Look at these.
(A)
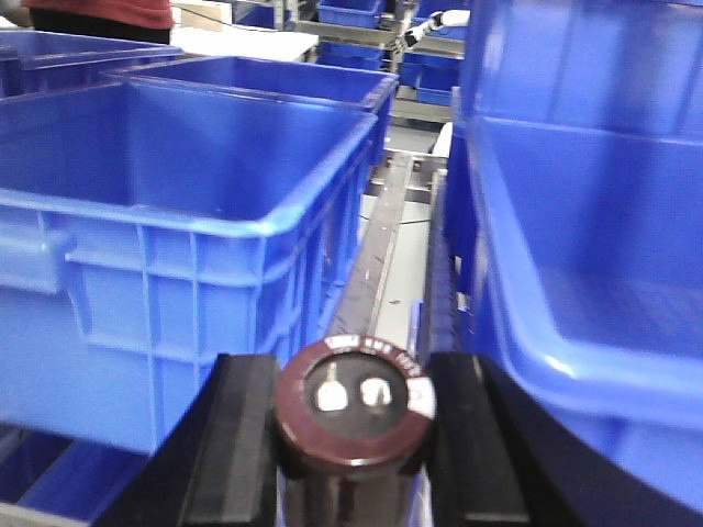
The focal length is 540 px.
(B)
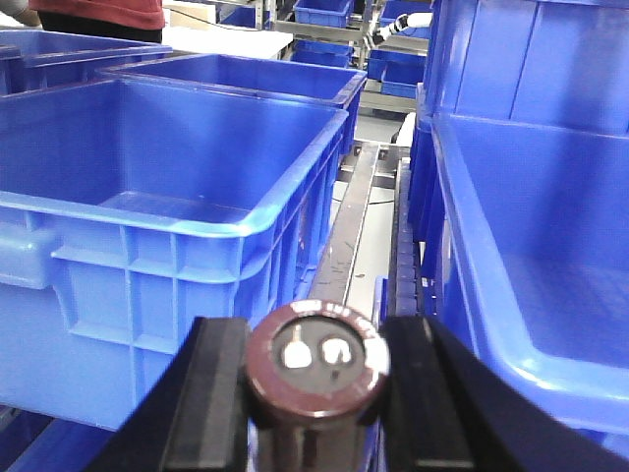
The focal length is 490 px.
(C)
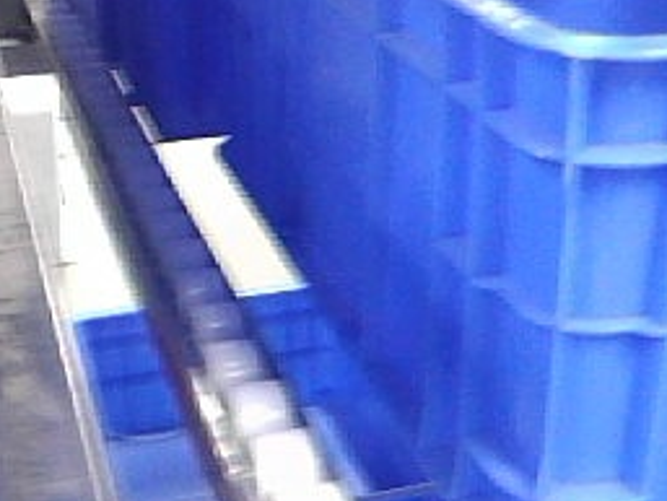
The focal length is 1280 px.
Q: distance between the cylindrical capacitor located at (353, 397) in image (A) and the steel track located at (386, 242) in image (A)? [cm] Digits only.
57.2
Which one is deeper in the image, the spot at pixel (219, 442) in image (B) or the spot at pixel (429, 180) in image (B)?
spot at pixel (429, 180) in image (B)
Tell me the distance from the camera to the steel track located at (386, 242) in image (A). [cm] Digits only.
66.3
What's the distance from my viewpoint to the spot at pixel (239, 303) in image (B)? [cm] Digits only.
27.2
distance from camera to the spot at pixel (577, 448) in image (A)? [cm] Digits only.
7.8
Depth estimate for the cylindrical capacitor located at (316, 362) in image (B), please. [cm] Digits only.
9.2
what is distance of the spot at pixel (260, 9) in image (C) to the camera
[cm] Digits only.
59.1
